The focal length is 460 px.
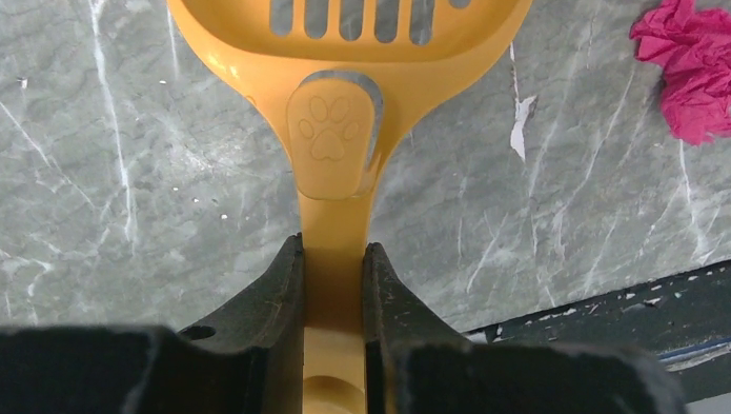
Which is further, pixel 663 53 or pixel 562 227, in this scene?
pixel 562 227

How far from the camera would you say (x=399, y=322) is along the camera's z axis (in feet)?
0.271

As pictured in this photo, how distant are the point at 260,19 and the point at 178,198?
4.74 inches

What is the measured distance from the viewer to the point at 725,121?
7.84 inches

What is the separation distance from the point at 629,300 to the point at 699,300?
0.158 feet

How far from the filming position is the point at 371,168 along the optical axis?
113 millimetres

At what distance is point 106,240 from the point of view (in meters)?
0.222

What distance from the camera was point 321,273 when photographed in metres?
0.127

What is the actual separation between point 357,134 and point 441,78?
1.03 inches

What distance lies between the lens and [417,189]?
226 millimetres

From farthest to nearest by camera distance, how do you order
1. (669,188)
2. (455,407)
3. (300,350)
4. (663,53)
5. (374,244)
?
(669,188) → (663,53) → (374,244) → (300,350) → (455,407)

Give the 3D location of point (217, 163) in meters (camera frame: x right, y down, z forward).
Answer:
(-0.069, -0.020, 0.210)

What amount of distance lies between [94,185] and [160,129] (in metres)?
0.044

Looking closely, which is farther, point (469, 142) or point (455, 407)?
point (469, 142)

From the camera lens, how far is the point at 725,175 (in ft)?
0.795

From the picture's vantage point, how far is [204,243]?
229mm

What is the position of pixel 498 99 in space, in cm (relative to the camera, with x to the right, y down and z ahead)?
(6.1, -5.0, 20.9)

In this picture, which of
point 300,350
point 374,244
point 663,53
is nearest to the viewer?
point 300,350

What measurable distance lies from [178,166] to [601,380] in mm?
206

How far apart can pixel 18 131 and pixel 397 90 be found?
17.8 cm

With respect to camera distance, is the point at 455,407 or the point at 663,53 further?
the point at 663,53

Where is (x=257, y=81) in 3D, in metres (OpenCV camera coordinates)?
(-0.027, -0.031, 0.112)

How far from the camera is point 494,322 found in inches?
10.84
